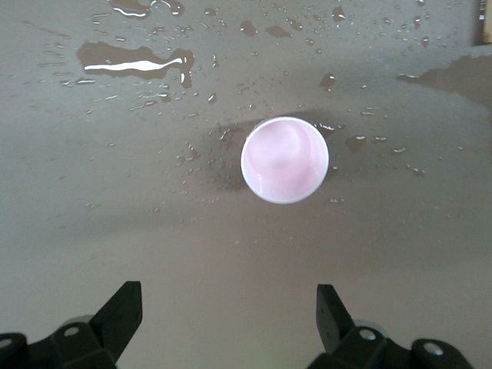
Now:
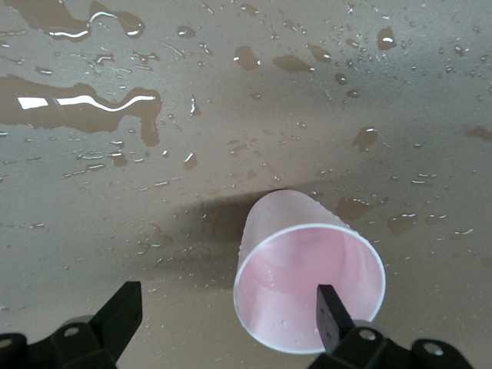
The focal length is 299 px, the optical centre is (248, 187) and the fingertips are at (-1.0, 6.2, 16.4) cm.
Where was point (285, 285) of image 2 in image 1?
[274, 176]
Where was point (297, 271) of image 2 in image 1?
[280, 172]
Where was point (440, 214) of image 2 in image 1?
[382, 137]
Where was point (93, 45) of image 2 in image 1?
[151, 21]
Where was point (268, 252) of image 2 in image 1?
[260, 152]
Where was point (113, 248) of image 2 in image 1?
[160, 161]
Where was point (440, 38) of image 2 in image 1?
[374, 13]
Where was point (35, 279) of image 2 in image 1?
[107, 184]
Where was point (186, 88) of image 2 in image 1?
[210, 49]
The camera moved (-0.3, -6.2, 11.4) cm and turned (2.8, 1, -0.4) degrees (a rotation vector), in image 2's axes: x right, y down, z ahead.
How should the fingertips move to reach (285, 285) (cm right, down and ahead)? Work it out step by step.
In image 1: (274, 176)
Lens distortion: small
Without the rotation = (274, 176) rotated by (-2.8, -1, 0.4) degrees = (269, 191)
Parallax in y = 191 − 285 = -94 px
Pixels from centre = 191 − 187 = 4 px
Depth = (focal length × move down − pixels from centre × move ahead) / parallax = (299 × (-6.2) − 4 × 11.4) / (-94) = (-1853.8 − 45.6) / (-94) = -1899.4 / (-94) = 20.2 cm
Right of the camera = (x − centre x) × depth / focal length = (285 − 248) × 20.2 / 299 = 2.5 cm
Down from the camera = (y − centre y) × depth / focal length = (285 − 187) × 20.2 / 299 = 6.6 cm
From the fingertips = (right, down, depth) − fingertips = (2.5, 6.6, 20.2) − (-1.0, 6.2, 16.4) = (3.5, 0.4, 3.8) cm
Would the fingertips close on that exact spot? no
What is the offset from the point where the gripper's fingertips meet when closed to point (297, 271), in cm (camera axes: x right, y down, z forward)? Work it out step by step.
In image 1: (280, 172)
Lens distortion: small
Without the rotation = (280, 172) rotated by (-2.8, -1, 0.4) degrees = (275, 187)
Parallax in y = 187 − 271 = -84 px
Pixels from centre = 187 − 187 = 0 px
Depth = (focal length × move down − pixels from centre × move ahead) / parallax = (299 × (-6.2) − 0 × 11.4) / (-84) = (-1853.8 − 0) / (-84) = -1853.8 / (-84) = 22.1 cm
Right of the camera = (x − centre x) × depth / focal length = (297 − 248) × 22.1 / 299 = 3.6 cm
Down from the camera = (y − centre y) × depth / focal length = (271 − 187) × 22.1 / 299 = 6.2 cm
From the fingertips = (right, down, depth) − fingertips = (3.6, 6.2, 22.1) − (-1.0, 6.2, 16.4) = (4.6, 0.0, 5.7) cm
Would the fingertips close on that exact spot? no
